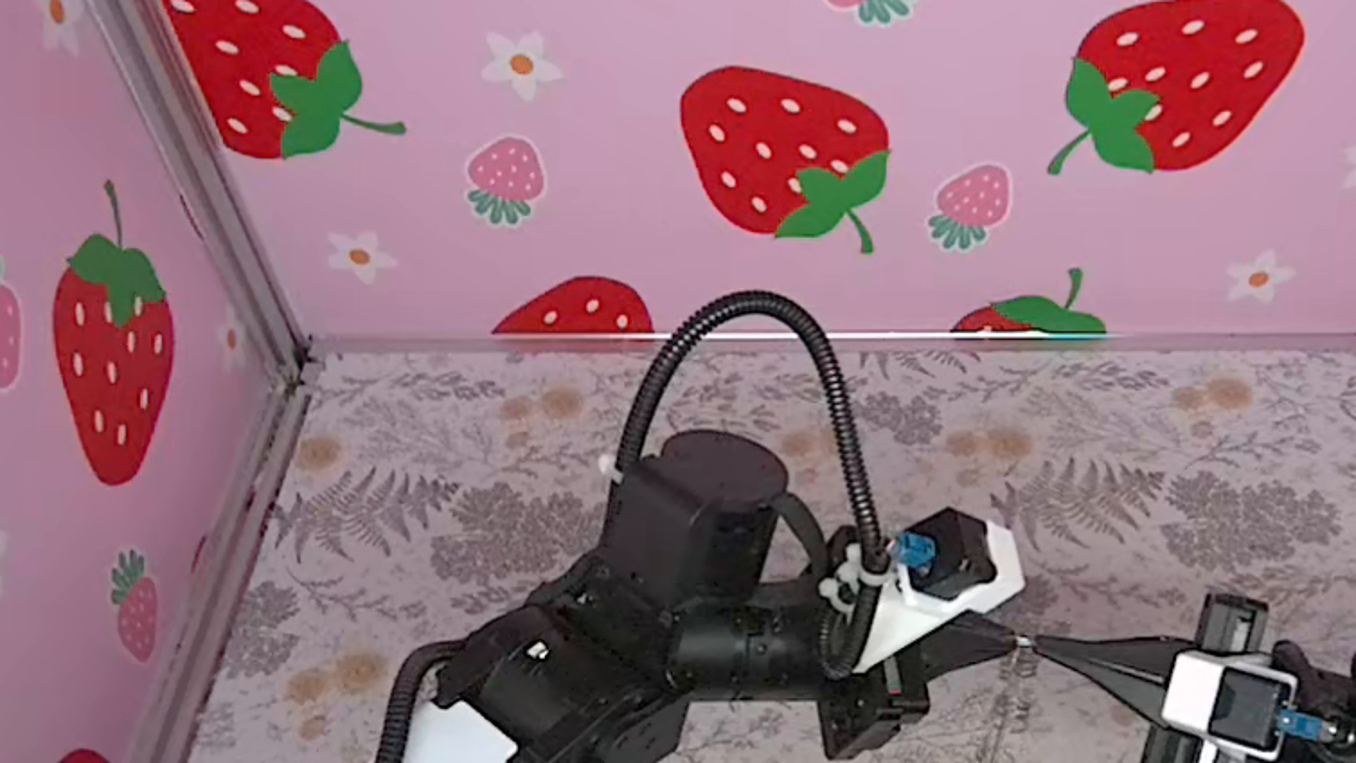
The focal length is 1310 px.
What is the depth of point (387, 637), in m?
1.040
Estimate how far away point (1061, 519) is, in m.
1.118
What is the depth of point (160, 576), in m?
1.065
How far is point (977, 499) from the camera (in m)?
1.139
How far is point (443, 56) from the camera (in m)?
1.055
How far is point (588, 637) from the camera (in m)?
0.553
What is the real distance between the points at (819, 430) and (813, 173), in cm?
22.6
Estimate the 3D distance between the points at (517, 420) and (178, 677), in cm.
34.7
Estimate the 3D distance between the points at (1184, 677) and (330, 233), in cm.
91.0
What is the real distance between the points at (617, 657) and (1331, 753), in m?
0.306
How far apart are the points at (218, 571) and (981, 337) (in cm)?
72.3
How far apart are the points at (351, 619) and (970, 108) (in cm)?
65.7
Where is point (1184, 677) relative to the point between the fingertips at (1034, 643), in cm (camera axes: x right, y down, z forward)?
5.1, 0.2, -10.2
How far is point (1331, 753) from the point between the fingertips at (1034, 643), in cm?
16.3
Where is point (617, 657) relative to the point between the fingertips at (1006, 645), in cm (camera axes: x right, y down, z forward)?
-17.9, -1.2, -13.3
